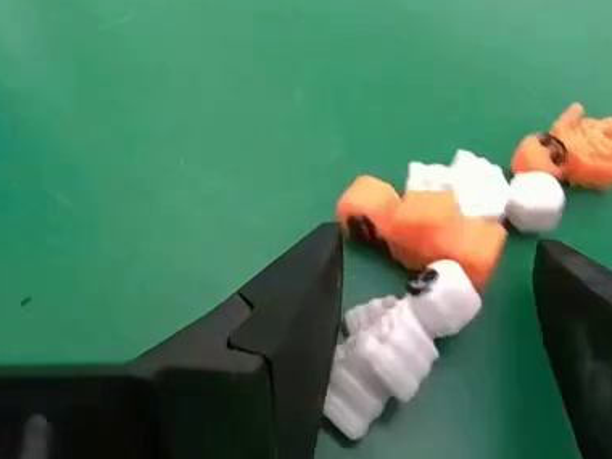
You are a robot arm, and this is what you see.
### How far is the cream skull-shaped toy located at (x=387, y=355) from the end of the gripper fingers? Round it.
2 centimeters

